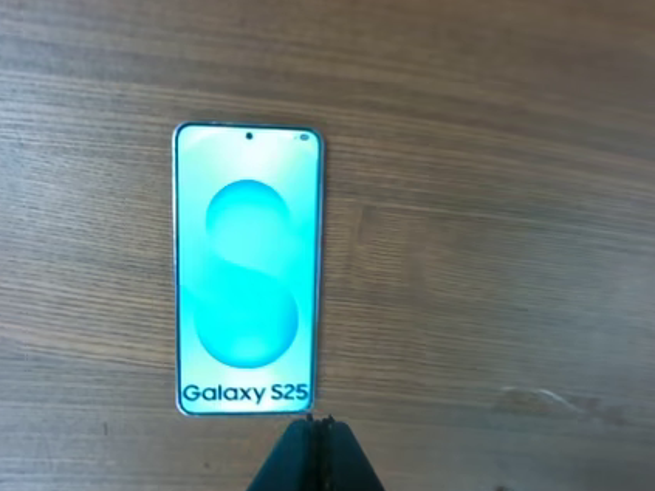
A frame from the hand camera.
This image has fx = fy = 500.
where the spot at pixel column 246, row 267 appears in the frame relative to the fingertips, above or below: above
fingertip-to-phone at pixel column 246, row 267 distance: 160 mm
